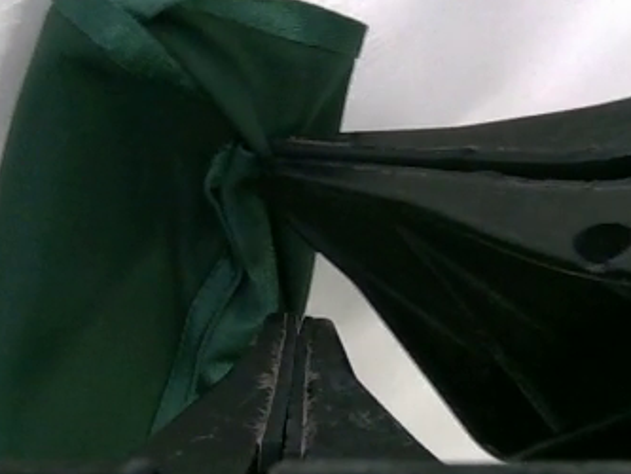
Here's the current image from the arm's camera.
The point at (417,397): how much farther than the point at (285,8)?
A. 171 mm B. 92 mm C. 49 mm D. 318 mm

B

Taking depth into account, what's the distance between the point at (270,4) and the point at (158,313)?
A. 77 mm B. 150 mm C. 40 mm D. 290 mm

A

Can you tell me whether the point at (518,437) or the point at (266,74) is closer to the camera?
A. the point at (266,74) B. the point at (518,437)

B

